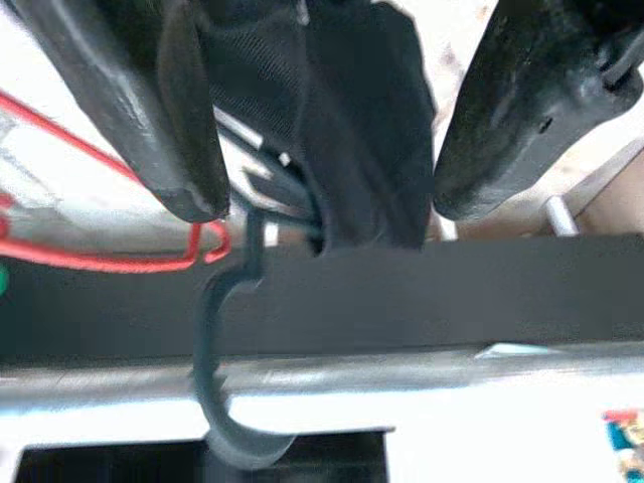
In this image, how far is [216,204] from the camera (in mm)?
93

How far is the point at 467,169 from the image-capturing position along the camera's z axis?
0.270ft

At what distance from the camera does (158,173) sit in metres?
0.073

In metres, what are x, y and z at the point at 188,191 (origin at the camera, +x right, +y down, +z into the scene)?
(-0.027, -0.011, 0.081)

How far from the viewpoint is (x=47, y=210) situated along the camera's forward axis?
1.253 m

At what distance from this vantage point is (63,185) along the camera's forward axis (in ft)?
3.810

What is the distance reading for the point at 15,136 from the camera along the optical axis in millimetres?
1011

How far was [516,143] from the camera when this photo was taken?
0.067 meters

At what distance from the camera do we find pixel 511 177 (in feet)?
0.242
